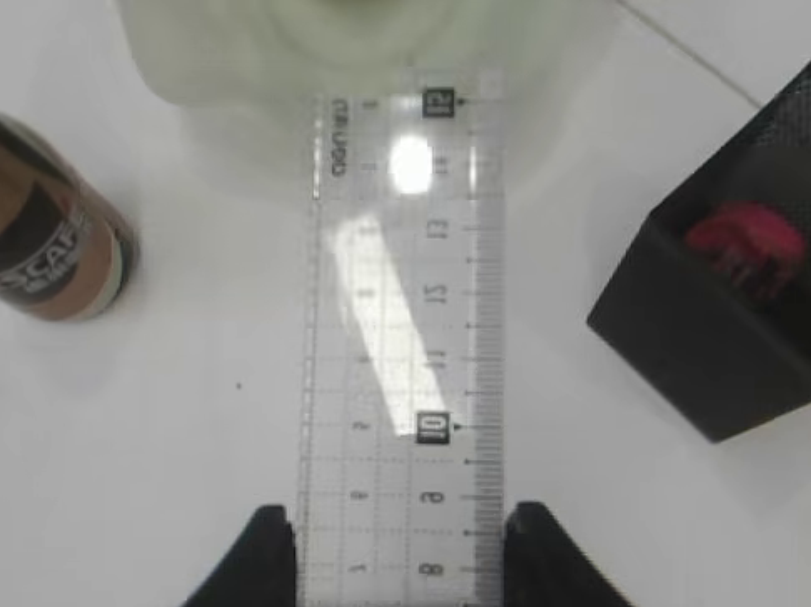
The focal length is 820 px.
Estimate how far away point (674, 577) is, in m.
0.32
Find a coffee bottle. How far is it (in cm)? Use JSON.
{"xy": [9, 219], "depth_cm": 28.0}
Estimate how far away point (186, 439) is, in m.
0.34
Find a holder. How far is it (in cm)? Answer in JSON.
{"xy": [701, 362], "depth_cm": 27.8}
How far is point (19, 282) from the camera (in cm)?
30.5
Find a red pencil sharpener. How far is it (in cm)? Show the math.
Pixel: (741, 250)
Endpoints: (711, 212), (791, 277)
Apparent span = sqrt((791 - 711)**2 + (277 - 212)**2) = 103 px
Real span ~ 3.9 cm
Depth = focal length * real span / apparent span = 820 * 3.9 / 103 = 31.0 cm
